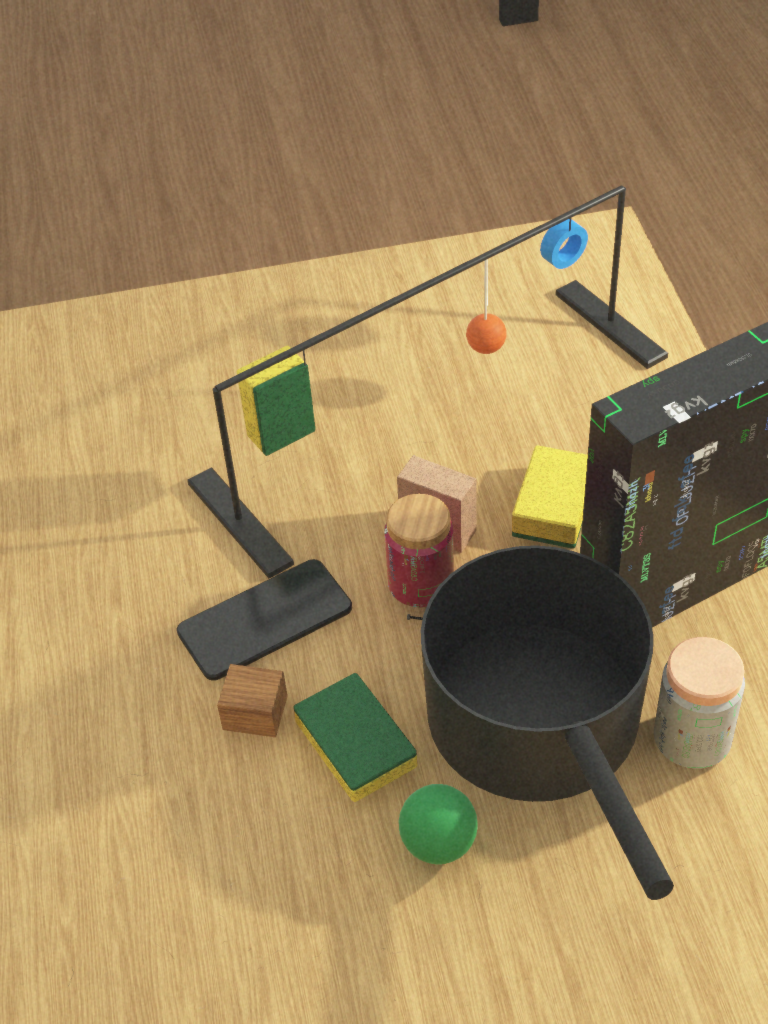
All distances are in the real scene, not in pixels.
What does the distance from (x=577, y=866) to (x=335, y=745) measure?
235mm

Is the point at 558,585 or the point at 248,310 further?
the point at 248,310

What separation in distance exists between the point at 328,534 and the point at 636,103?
7.912ft

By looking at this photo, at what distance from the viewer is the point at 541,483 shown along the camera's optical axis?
60.63 inches

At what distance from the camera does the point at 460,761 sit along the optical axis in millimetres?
1338

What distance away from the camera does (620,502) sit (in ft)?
4.253

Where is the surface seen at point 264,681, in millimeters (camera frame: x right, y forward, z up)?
(-108, 1384, -154)

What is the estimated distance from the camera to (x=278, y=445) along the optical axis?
5.003 ft

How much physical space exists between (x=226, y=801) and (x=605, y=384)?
0.643m

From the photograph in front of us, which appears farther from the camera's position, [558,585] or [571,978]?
[558,585]

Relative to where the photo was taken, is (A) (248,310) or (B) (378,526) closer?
(B) (378,526)

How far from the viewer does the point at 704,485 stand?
1334mm

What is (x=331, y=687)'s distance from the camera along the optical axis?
4.580 feet

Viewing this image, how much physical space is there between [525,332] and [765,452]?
455 mm

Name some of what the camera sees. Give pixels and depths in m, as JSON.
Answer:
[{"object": "ball", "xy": [438, 824], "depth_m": 1.255}, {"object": "pot", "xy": [542, 672], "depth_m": 1.423}]

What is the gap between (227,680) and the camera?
138.6 centimetres

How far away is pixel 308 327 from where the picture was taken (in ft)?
5.794

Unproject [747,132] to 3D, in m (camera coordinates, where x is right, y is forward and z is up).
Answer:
(0.846, 3.549, 0.883)
